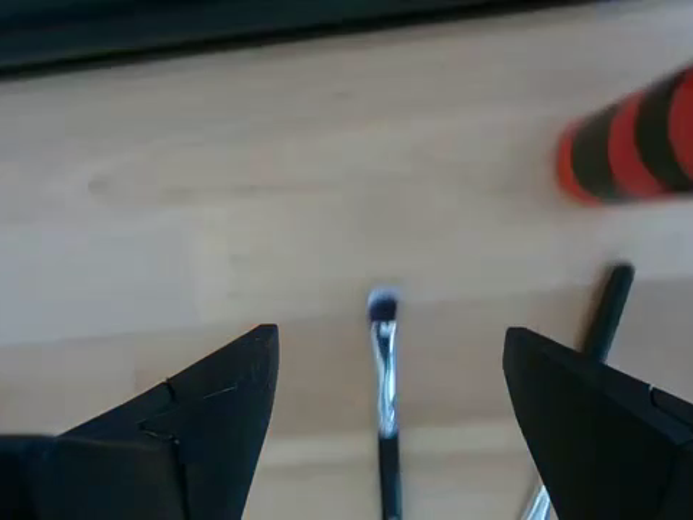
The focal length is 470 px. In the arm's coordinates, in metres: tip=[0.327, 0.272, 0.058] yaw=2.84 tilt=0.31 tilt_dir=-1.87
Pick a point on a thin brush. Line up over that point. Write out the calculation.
Thin brush: pixel (381, 298)
Where the gripper would land: (375, 310)
Offset right in the image ≈ 0.003 m
Offset up in the image ≈ 0.005 m
Image right, in the arm's axes = (cos(yaw), sin(yaw)) = (cos(2.84), sin(2.84)) = (-0.955, 0.297)
Image up, in the arm's axes = (-sin(yaw), cos(yaw)) = (-0.297, -0.955)
Move = offset right × image right + offset up × image up = 0.003 × (-0.955, 0.297) + 0.005 × (-0.297, -0.955) = (-0.004, -0.004) m
Goal = tip + move = (0.327, 0.272) + (-0.004, -0.004) = (0.323, 0.268) m
Distance to move = √((-0.004)² + (-0.004)²) = 0.006 m
Lined up already (within 0.02 m)? 0.006 < 0.02, so yes
